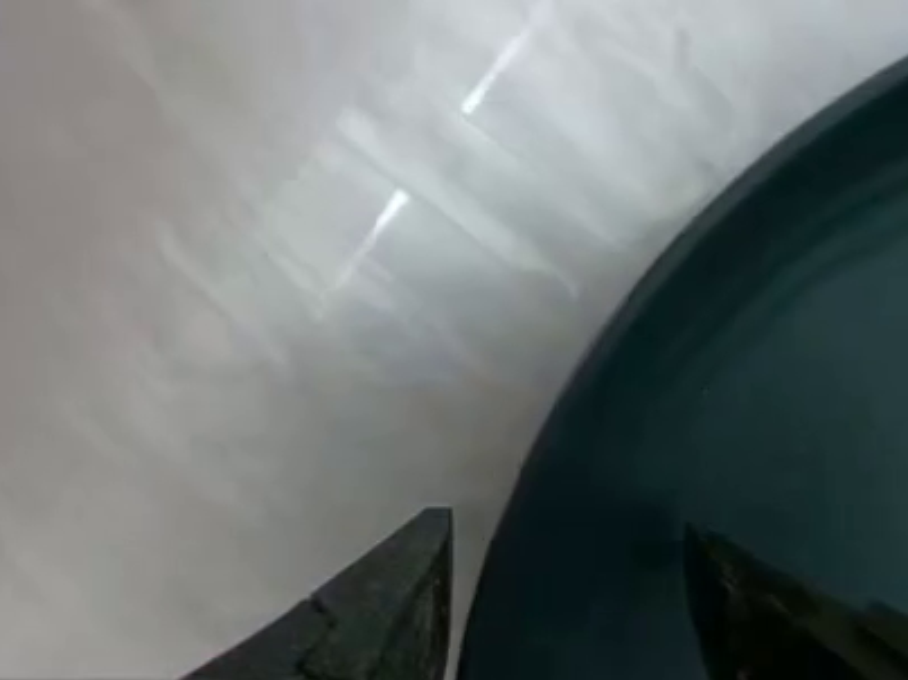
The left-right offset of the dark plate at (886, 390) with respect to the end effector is 5.1 cm to the right.
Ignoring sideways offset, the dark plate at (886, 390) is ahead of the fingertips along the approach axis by 1.1 cm.
